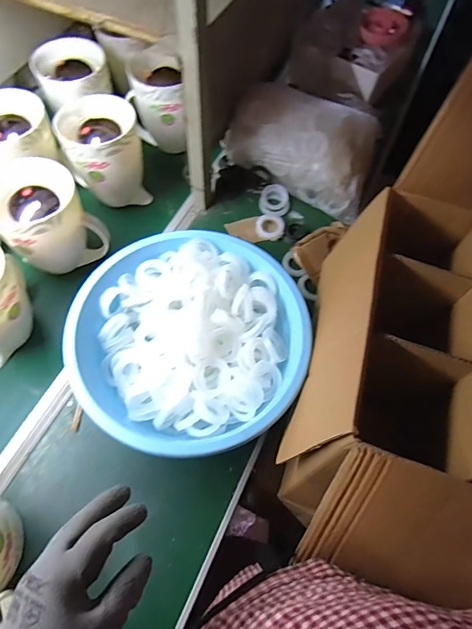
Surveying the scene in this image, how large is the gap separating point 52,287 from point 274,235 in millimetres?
483

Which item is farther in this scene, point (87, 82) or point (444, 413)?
point (87, 82)

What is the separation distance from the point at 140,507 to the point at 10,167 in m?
0.606

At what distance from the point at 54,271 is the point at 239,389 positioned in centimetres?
47.4

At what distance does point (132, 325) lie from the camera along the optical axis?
0.682 m

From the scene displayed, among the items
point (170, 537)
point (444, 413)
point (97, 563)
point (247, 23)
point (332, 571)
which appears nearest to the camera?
point (97, 563)

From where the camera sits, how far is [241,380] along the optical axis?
59.9cm

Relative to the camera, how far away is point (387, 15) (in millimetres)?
1043

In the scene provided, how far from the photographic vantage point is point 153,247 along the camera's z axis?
683 millimetres

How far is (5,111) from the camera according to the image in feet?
2.513

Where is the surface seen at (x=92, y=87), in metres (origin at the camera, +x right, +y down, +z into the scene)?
(-0.300, -0.475, 0.822)

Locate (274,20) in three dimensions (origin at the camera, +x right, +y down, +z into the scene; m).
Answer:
(0.088, -0.681, 0.909)

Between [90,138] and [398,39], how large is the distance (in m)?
0.827

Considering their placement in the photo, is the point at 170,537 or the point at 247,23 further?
the point at 247,23

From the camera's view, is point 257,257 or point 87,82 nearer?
point 257,257

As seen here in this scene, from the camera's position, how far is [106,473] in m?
0.642

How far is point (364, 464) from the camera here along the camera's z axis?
383mm

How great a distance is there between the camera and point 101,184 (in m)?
0.804

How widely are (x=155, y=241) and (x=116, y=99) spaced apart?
1.115 ft

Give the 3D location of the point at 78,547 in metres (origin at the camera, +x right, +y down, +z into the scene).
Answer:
(-0.120, 0.178, 0.300)

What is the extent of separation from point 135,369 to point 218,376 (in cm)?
13.7

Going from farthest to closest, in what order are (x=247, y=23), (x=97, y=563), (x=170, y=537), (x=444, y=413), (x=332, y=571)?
(x=247, y=23) > (x=170, y=537) > (x=444, y=413) > (x=332, y=571) > (x=97, y=563)

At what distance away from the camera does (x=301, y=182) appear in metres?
0.890
